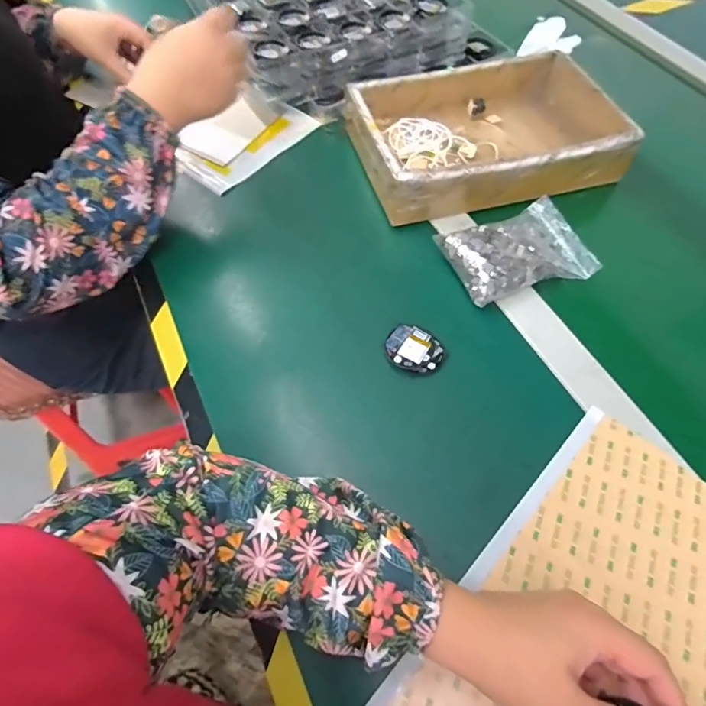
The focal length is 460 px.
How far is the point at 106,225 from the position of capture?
42.3cm

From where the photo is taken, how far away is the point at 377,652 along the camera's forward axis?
257 millimetres

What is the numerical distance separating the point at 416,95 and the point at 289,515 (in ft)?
1.672

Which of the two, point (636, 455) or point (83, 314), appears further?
point (83, 314)

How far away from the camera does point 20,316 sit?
16.97 inches

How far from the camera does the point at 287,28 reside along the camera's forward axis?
613 mm

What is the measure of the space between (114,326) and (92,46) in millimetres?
361

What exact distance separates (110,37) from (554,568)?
0.765 m

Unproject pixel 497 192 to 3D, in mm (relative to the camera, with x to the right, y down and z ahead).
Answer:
(150, -166, 480)

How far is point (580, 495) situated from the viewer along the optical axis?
351 mm

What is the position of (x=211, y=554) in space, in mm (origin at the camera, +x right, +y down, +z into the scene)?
(-82, 116, 267)

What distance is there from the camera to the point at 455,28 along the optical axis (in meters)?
0.625

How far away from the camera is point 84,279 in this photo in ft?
1.451

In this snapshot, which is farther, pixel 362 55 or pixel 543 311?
pixel 362 55

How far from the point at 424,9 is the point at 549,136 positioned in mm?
238

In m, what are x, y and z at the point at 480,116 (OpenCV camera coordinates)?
(0.157, -0.291, 0.569)

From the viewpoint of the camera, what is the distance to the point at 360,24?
2.023 ft

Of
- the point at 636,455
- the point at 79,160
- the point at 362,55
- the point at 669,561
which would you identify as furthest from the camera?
the point at 362,55

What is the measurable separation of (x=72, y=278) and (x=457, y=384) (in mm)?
378

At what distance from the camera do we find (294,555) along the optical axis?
27.4 cm

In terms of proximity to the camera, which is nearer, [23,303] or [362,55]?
[23,303]

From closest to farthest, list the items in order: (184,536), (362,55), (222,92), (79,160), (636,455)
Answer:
(184,536)
(636,455)
(79,160)
(222,92)
(362,55)

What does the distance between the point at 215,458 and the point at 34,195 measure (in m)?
0.289
